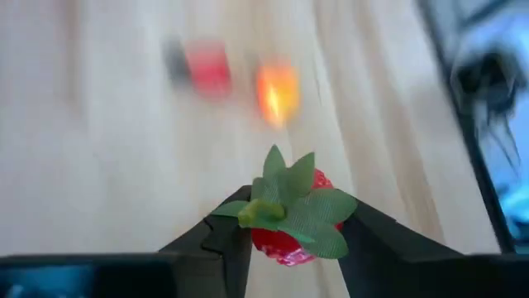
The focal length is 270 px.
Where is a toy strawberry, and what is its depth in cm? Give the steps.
Pixel: (296, 210)
Edge pixels: (262, 251), (327, 180)
Size in pixels = √((327 − 262)² + (251 − 180)²) = 96 px
True size ≈ 3.1 cm
Distance = focal length × true size ÷ size in pixels = 270 × 3.1 ÷ 96 = 8.7 cm
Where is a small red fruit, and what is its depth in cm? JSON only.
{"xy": [276, 243], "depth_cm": 8.2}
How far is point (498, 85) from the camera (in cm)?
23.5
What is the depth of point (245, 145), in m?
0.18
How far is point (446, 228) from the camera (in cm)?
21.7
